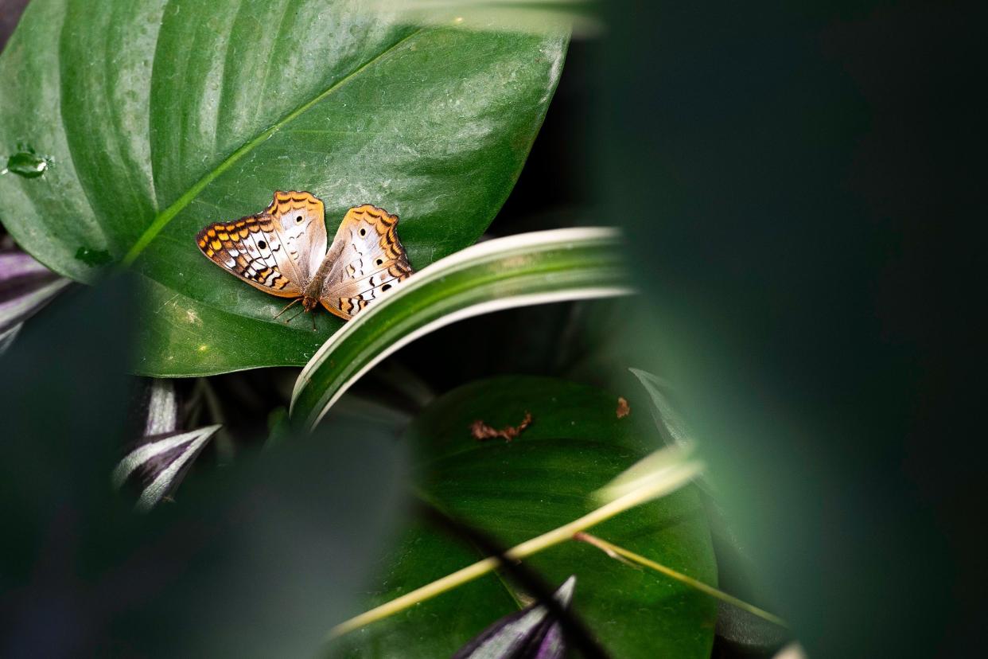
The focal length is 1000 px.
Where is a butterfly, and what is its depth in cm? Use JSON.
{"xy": [306, 257], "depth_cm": 24.9}
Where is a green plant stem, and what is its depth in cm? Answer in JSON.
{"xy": [523, 547], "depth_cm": 22.1}
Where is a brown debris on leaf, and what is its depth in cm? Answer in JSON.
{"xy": [494, 433], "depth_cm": 25.0}
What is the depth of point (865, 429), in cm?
13.4
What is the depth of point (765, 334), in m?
0.14
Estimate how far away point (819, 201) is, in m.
0.13
